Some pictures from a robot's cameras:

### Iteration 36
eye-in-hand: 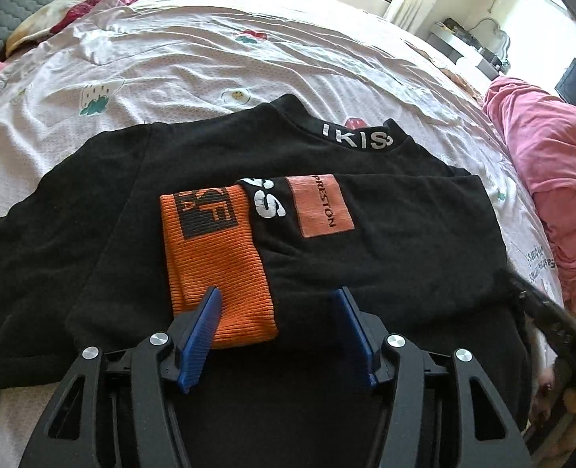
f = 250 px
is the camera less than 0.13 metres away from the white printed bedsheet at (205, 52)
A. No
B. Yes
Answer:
A
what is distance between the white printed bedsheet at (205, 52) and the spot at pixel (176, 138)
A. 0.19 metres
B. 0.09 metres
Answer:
A
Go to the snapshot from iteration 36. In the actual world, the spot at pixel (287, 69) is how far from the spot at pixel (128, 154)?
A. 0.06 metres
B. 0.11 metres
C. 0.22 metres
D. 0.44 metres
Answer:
C

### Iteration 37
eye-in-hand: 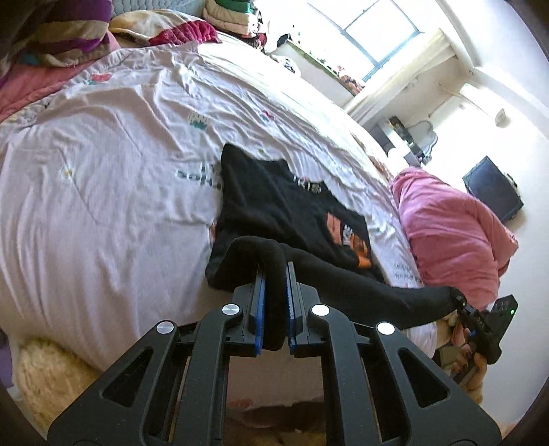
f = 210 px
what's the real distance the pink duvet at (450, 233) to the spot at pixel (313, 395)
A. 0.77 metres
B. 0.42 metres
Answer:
A
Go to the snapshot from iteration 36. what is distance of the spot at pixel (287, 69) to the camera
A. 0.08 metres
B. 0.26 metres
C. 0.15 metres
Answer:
B
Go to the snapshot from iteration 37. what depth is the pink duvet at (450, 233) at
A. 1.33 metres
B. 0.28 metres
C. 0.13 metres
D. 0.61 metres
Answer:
D
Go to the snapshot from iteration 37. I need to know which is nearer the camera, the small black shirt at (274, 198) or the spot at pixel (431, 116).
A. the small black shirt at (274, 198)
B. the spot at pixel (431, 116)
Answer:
A
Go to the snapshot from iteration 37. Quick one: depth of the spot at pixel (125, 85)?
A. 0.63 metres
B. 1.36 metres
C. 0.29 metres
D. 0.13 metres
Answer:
C
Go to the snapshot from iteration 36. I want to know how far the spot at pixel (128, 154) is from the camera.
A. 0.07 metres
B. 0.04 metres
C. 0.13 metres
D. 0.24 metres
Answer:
C
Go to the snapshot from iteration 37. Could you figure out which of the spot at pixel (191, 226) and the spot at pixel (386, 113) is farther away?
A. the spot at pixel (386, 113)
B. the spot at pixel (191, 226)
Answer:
A
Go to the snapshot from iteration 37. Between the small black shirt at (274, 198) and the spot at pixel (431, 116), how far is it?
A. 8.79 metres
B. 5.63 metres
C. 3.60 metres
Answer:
C
